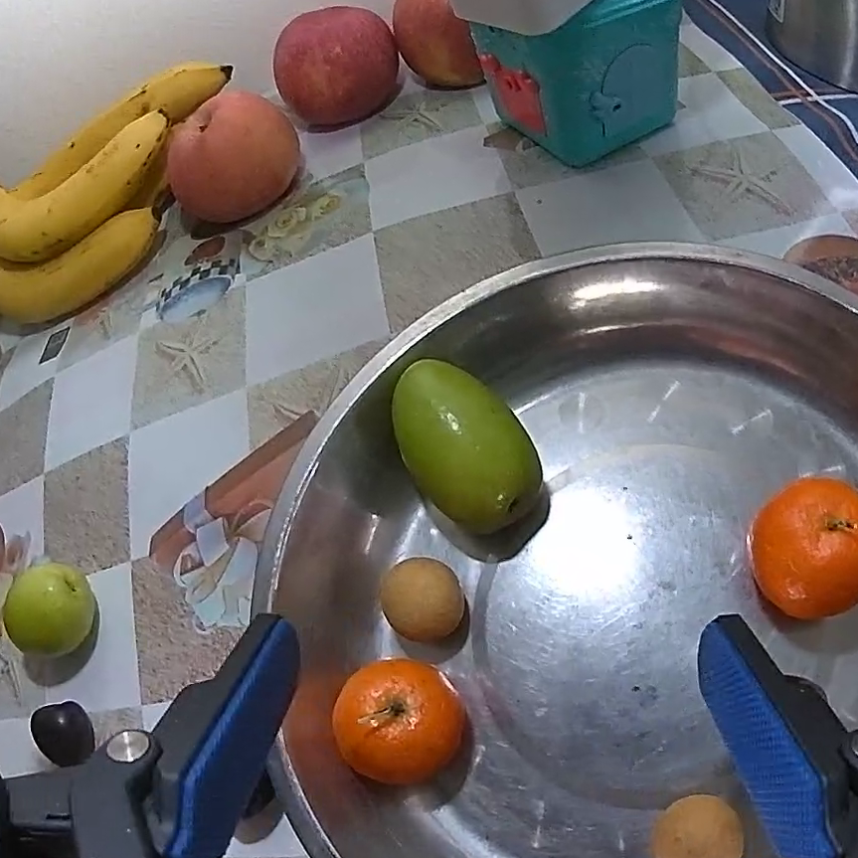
For someone facing the lens head-on, which arm, left or right, could reach the metal bowl at (676, 381) without crossing their body?
left
To set a sponge in the opposite half of the image from the part of the metal bowl at (676, 381), should the robot put it in the left or right half?
left
If you crop this photo a little at a time from the top edge, which of the small tan fruit at (423, 600) or the green fruit at (466, 447) gets cut off first?
the green fruit
Starting a slow upward pan at the bottom of the picture, which would a viewer see before the other: the small tan fruit at (423, 600) or the green fruit at (466, 447)?
the small tan fruit
